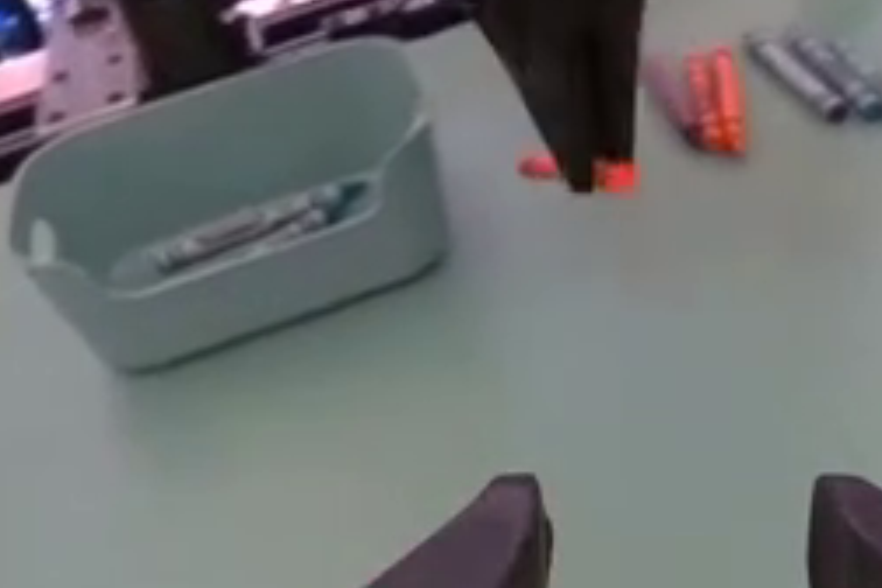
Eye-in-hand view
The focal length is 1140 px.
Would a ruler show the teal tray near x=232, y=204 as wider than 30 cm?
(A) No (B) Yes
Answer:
A
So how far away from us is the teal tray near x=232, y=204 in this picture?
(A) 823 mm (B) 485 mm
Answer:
B
